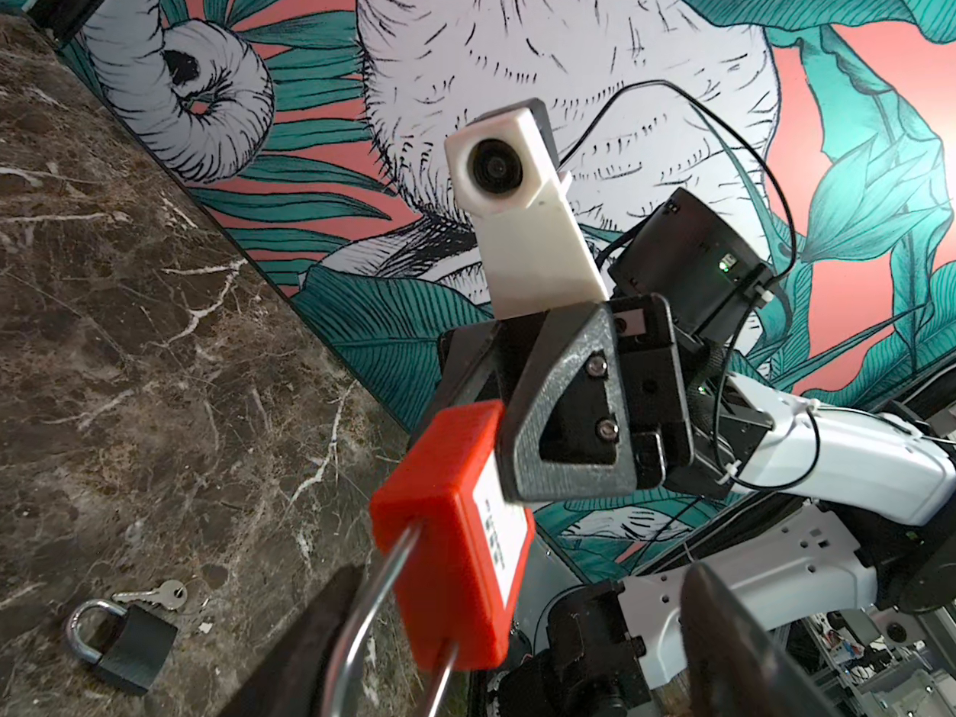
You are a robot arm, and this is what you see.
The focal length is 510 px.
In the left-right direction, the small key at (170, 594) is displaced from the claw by 20cm left.
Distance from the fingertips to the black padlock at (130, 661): 28cm.
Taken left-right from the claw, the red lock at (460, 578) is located 1cm left.
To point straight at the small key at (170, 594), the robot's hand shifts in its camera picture down.
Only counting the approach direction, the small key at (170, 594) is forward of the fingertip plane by 14cm.
